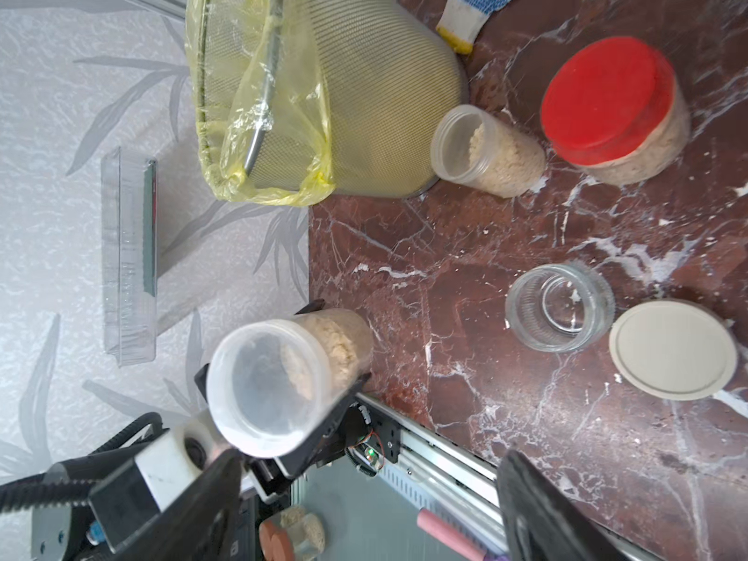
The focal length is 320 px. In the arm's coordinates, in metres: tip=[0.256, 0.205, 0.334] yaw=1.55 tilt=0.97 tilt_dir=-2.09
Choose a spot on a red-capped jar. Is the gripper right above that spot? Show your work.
Red-capped jar: at (612, 113)
Where the gripper would land: (639, 332)
Gap right in the image ≈ 0.003 m
Gap up in the image ≈ 0.146 m
Image right, in the arm's axes = (cos(yaw), sin(yaw)) = (cos(1.55), sin(1.55)) = (0.021, 1.000)
Image up, in the arm's axes = (-sin(yaw), cos(yaw)) = (-1.000, 0.021)
Move = gap right × image right + gap up × image up = 0.003 × (0.021, 1.000) + 0.146 × (-1.000, 0.021) = (-0.146, 0.006) m
Goal = tip + move = (0.256, 0.205) + (-0.146, 0.006) = (0.110, 0.211) m
Distance to move = √((-0.146)² + 0.006²) = 0.146 m
Lined up (within 0.02 m)? 0.146 ≥ 0.02, so no
